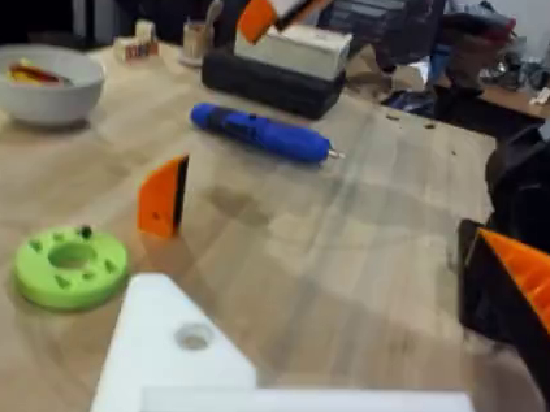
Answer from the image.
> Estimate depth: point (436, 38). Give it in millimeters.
1778
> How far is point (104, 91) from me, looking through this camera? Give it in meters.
0.75
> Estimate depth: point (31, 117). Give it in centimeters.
57
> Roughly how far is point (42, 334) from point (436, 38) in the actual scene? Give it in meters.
1.78
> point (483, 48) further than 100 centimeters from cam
Yes
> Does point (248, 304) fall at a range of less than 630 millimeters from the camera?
Yes
